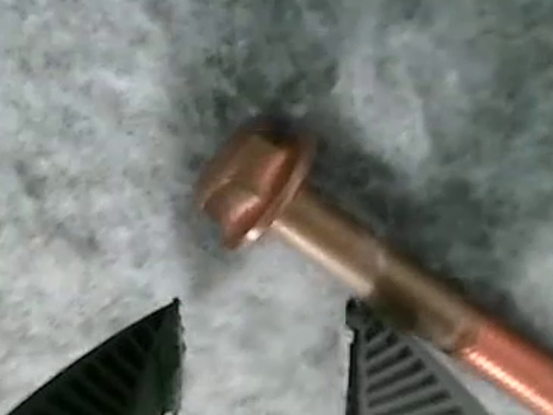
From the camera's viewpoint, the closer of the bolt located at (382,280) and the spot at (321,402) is the bolt located at (382,280).
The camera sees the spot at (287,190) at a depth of 10.3 cm.
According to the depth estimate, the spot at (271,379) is 13.4 cm from the camera.
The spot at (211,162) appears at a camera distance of 11.0 cm.
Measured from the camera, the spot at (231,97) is 10.6 cm away.
